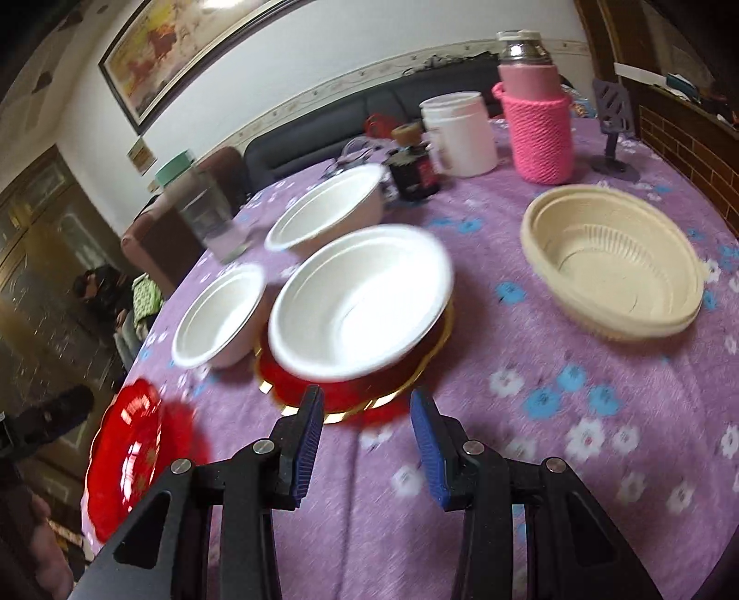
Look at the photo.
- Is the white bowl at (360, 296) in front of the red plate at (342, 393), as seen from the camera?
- nope
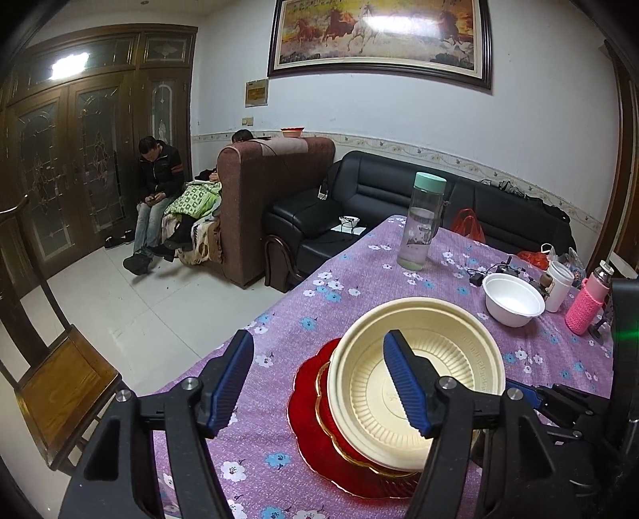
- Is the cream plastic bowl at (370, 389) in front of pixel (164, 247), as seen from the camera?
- yep
